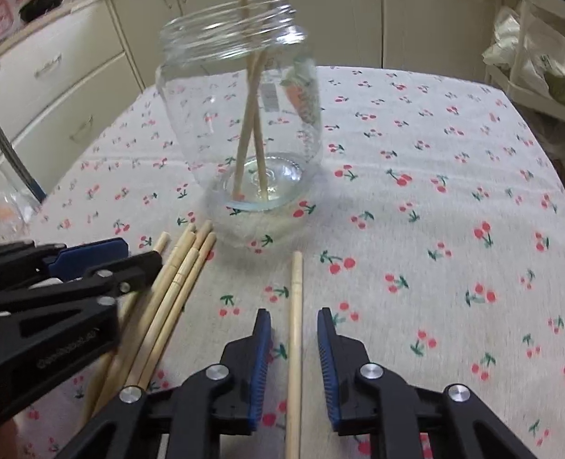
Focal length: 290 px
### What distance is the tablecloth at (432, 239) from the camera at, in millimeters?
145

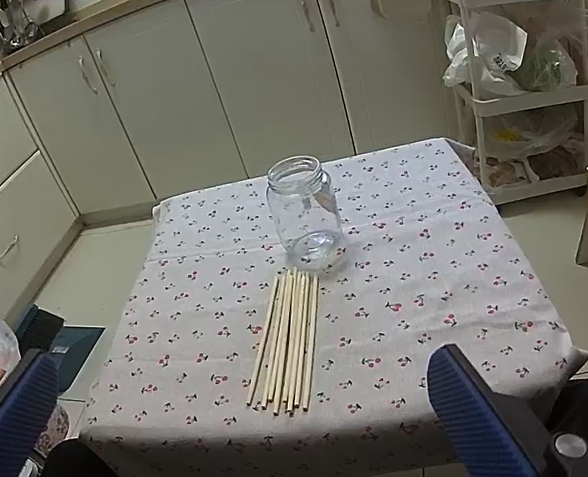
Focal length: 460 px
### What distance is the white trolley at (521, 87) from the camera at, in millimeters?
1007

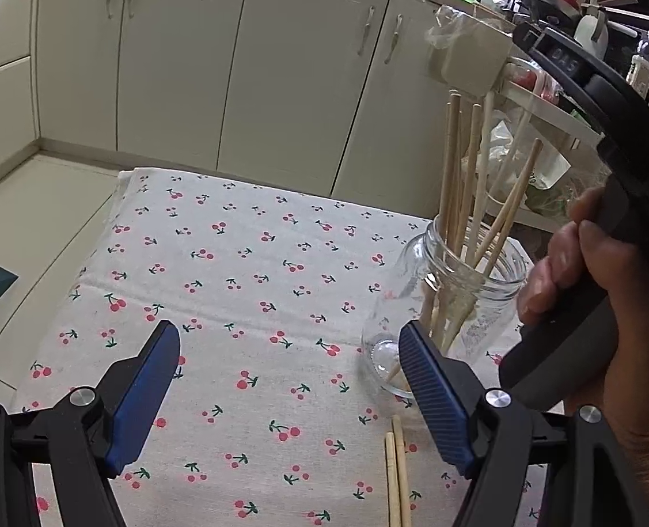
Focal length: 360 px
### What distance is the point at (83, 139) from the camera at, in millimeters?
974

